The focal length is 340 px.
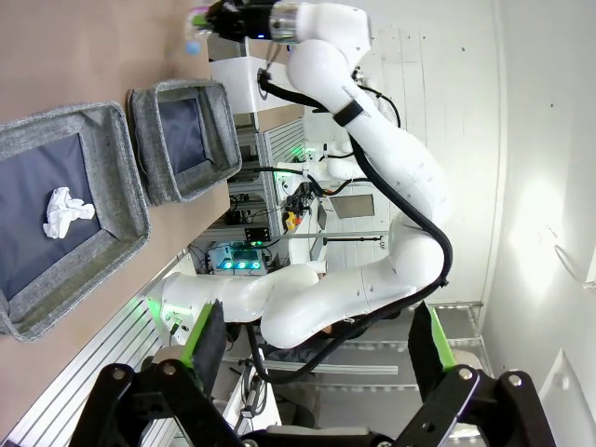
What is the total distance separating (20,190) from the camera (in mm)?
314

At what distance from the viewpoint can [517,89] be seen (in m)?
2.288

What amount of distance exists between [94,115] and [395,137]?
47.5 centimetres

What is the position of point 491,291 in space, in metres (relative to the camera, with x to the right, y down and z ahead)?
(2.159, 0.724, 3.413)

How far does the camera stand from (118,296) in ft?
1.653

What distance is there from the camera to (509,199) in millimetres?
2784

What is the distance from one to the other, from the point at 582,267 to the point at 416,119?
199.1 centimetres

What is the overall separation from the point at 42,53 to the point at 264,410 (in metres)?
1.349

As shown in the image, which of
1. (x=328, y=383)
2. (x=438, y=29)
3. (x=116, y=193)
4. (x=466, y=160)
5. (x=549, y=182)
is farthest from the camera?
(x=328, y=383)

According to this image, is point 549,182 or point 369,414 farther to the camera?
point 369,414

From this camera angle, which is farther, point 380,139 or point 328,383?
point 328,383

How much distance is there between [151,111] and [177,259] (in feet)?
1.696

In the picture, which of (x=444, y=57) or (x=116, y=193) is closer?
(x=116, y=193)

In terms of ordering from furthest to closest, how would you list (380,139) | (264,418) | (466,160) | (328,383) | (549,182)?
1. (328,383)
2. (466,160)
3. (549,182)
4. (264,418)
5. (380,139)

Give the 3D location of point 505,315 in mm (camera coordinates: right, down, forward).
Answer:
(2081, 889, 2963)

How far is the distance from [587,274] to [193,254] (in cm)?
265.3

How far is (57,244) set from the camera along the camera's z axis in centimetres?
37.7

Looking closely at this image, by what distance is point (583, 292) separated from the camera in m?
1.547

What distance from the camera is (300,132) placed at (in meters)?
2.543

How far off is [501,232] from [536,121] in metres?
1.346

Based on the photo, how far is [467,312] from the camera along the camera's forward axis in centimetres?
399.3

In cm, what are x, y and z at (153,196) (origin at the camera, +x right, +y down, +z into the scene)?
(-27.4, -5.8, 57.8)

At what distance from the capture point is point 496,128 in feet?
9.033
